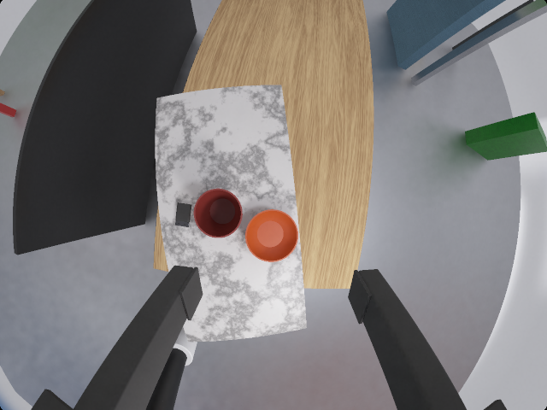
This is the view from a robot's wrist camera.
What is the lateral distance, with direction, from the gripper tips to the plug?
Left: 8.4 inches.
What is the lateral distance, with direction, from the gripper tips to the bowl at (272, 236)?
Left: 0.5 inches.
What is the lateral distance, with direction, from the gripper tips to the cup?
Left: 5.3 inches.
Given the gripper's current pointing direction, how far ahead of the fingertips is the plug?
Approximately 13.5 inches.
